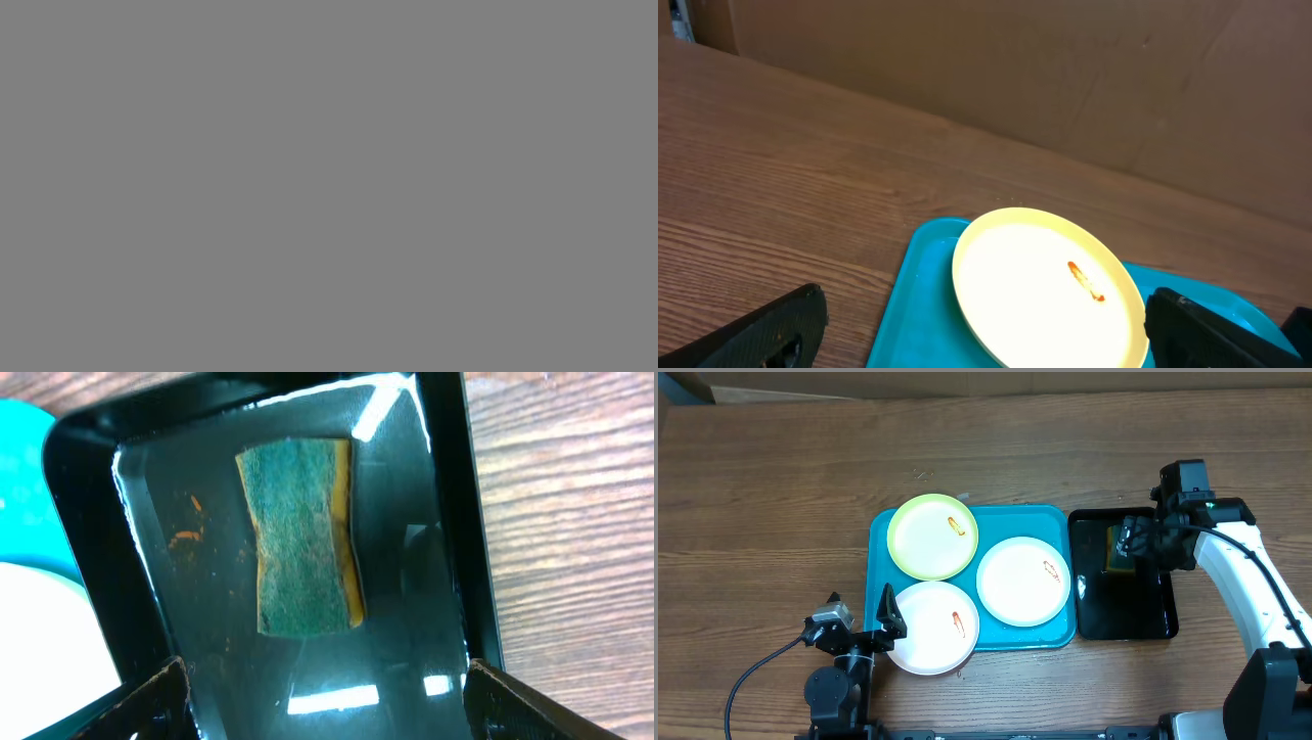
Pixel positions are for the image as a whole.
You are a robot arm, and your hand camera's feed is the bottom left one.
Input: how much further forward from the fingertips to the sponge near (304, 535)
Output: 7.5 centimetres
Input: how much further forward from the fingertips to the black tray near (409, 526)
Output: 9.5 centimetres
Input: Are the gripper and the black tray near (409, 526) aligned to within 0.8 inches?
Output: No
